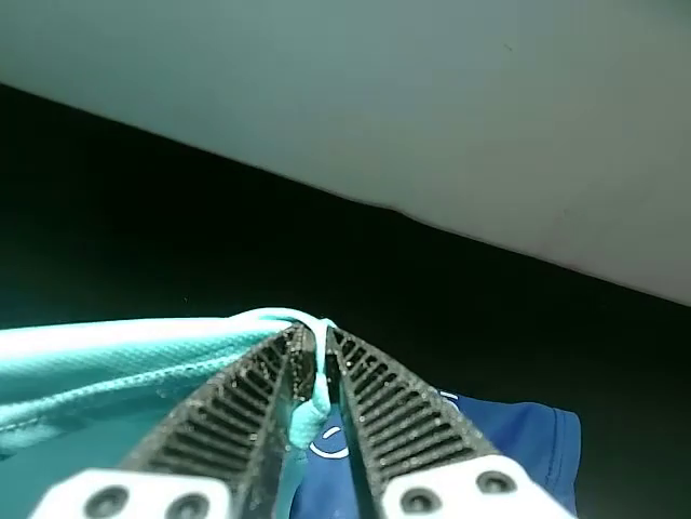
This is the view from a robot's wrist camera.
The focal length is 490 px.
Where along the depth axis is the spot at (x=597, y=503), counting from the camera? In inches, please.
Estimated at 12.9 in.
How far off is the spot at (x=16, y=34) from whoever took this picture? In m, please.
Roughly 0.331 m from the viewpoint.
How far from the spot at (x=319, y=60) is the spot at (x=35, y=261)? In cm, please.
About 21.6 cm, straight-line.
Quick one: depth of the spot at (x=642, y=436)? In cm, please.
Its depth is about 36.5 cm.
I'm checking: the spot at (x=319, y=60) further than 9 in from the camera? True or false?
true
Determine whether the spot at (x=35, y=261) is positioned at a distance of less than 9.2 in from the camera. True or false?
false
